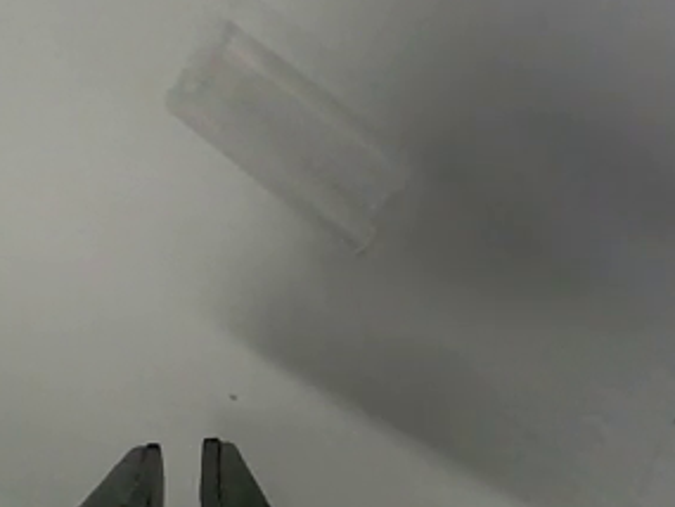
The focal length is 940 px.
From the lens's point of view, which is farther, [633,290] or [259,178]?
[259,178]

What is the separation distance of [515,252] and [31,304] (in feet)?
0.345

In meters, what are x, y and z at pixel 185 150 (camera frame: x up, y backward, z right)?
(0.018, -0.165, -0.027)

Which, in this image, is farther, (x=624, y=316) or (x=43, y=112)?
(x=43, y=112)

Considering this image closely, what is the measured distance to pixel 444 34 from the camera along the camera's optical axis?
5.47 inches

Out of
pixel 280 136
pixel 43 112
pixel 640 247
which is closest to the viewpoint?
pixel 640 247

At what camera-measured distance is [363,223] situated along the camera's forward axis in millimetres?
153

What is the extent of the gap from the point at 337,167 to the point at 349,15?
0.076 feet

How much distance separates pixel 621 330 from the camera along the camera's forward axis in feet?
0.452

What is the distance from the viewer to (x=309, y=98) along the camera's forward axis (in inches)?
5.97

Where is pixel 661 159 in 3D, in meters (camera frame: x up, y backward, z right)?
(0.012, -0.130, 0.042)

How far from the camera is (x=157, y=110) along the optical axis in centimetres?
16.6

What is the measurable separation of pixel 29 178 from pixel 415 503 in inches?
3.88

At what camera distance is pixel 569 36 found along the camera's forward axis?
0.131 m

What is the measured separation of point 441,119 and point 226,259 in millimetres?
48

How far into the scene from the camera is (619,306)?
5.40 inches

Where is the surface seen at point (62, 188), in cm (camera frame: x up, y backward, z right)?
(1.3, -18.2, -5.4)

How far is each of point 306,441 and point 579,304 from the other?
0.056m

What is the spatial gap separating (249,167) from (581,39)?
2.23 inches

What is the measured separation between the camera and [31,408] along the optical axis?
203 mm

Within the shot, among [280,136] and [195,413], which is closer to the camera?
[280,136]

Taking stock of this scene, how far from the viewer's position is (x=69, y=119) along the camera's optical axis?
17.6 cm

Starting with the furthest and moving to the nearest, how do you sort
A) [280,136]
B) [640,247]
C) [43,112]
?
[43,112] → [280,136] → [640,247]
